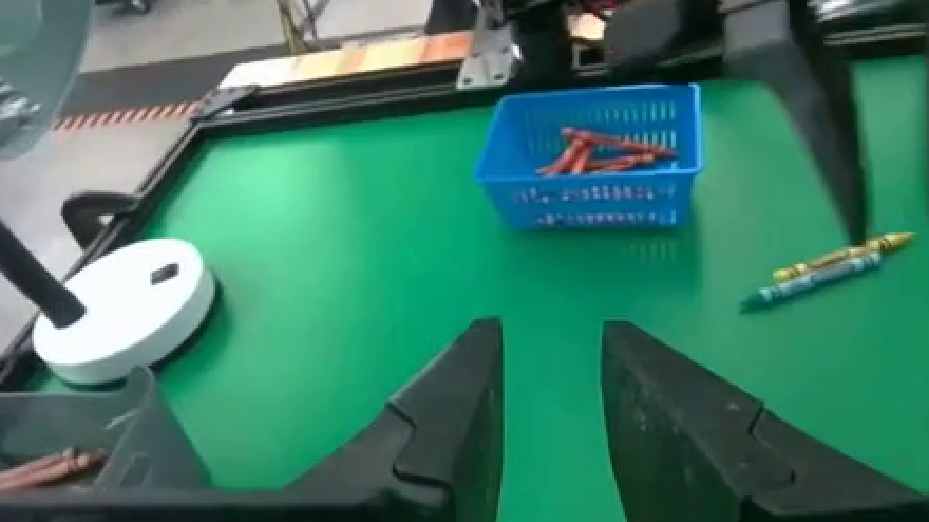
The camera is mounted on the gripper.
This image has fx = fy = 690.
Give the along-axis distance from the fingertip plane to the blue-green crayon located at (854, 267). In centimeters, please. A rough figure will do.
approx. 28 centimeters

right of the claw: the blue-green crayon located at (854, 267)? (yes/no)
yes

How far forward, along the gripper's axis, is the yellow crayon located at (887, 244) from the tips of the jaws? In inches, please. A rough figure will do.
approx. 12 inches

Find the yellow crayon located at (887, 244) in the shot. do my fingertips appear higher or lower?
lower

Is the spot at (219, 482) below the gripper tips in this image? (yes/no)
yes

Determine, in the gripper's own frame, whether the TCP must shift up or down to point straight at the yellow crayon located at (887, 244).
down

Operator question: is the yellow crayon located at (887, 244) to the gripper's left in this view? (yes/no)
no

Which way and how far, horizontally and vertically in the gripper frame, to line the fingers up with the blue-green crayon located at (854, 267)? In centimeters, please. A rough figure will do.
right: 21 centimeters, then down: 10 centimeters

